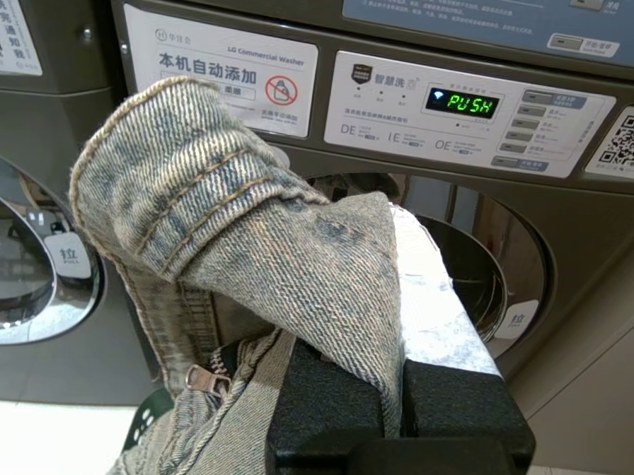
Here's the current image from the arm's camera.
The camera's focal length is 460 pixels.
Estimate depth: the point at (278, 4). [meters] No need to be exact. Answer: 0.41
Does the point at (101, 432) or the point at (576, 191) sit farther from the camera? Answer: point at (101, 432)
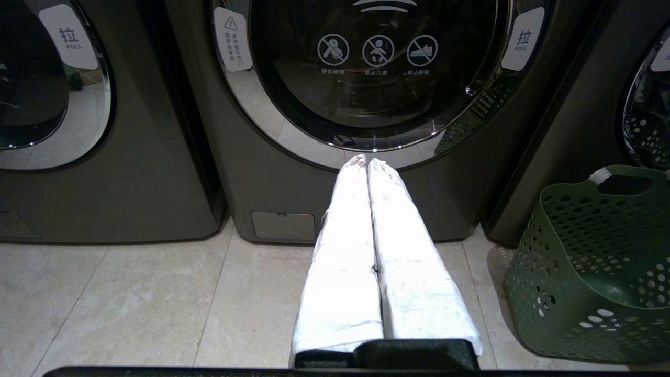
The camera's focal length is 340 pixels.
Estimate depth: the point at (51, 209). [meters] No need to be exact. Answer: 0.86
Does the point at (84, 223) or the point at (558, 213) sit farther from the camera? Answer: point at (84, 223)
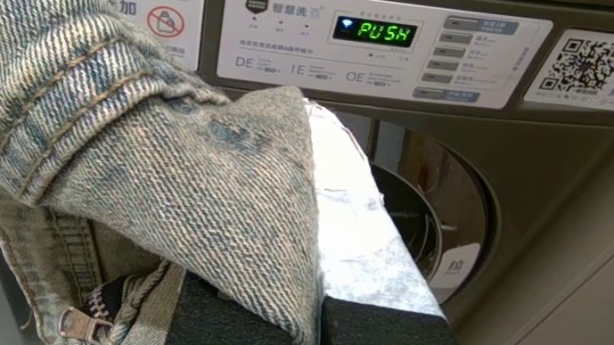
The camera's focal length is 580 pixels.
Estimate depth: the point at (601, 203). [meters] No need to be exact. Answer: 0.80
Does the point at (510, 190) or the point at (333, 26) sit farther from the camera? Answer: point at (510, 190)
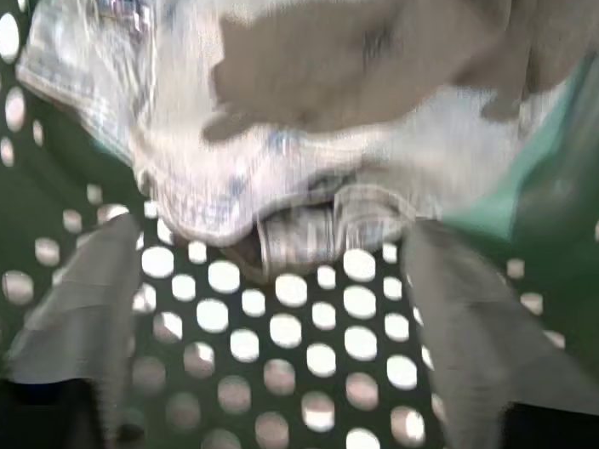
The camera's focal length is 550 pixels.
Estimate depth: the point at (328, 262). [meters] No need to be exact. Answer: 0.27
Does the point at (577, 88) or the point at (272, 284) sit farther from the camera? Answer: point at (577, 88)
